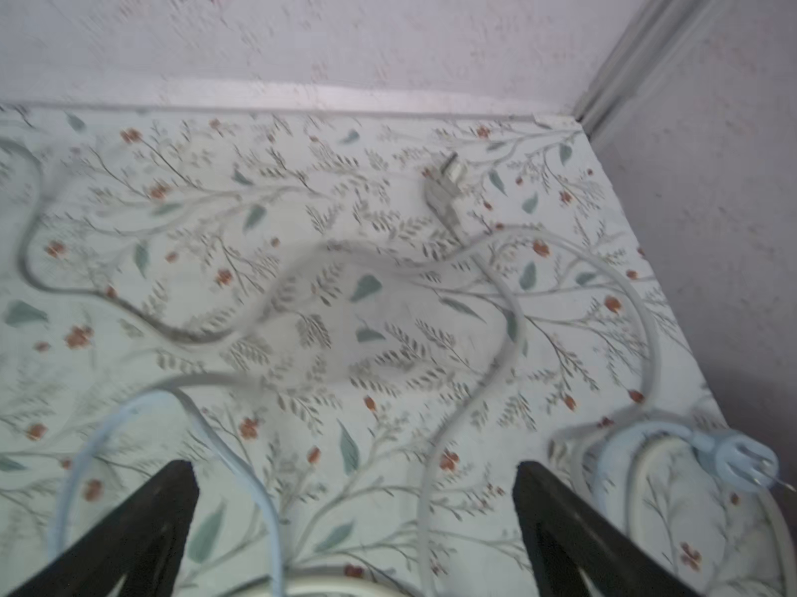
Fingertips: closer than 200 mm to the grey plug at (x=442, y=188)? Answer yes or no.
No.
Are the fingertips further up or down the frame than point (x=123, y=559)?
Up.
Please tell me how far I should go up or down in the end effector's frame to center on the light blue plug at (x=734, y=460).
111 mm down.
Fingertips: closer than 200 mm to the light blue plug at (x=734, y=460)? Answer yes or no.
No.
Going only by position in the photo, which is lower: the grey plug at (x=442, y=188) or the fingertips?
The fingertips.
